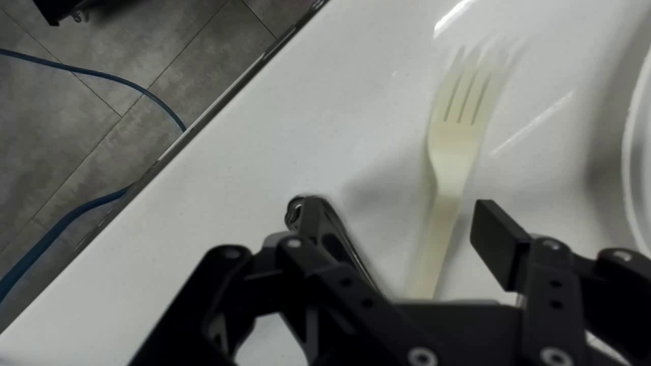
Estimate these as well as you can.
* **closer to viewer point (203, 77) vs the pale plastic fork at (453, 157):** the pale plastic fork at (453, 157)
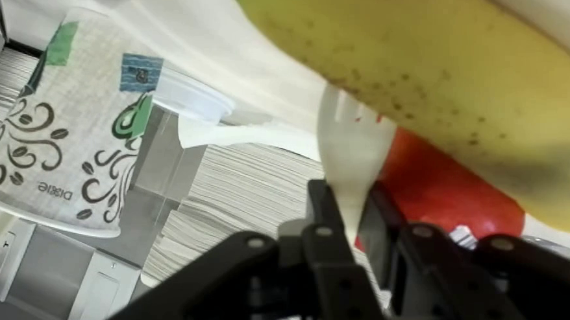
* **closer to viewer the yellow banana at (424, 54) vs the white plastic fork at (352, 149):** the yellow banana
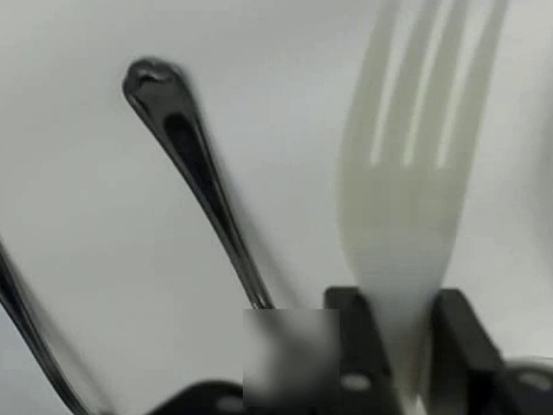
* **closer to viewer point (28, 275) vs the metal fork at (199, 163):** the metal fork at (199, 163)
